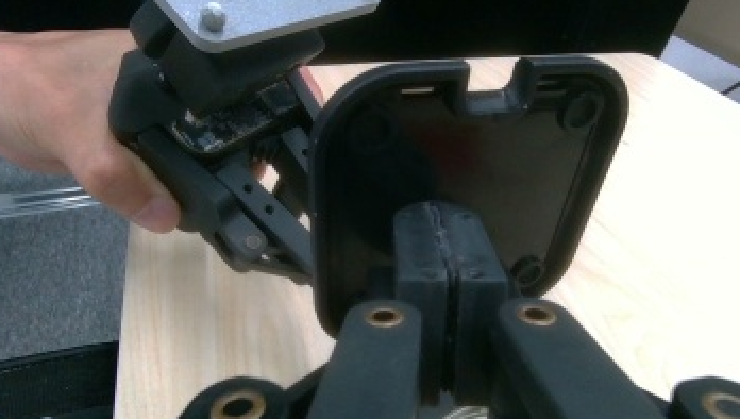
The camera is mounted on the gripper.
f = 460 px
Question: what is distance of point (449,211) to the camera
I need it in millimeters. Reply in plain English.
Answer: Estimated at 96 mm.

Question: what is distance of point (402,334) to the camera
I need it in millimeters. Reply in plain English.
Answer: Estimated at 65 mm.

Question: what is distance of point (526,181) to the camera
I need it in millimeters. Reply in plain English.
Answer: Estimated at 104 mm.

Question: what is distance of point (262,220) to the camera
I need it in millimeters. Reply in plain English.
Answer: Estimated at 161 mm.

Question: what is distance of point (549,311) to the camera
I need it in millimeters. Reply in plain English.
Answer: Estimated at 70 mm.

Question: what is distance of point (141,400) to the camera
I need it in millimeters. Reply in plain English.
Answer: Estimated at 199 mm.

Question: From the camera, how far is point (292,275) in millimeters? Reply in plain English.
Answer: It's 171 mm away.

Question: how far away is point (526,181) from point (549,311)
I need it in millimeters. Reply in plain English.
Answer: roughly 42 mm

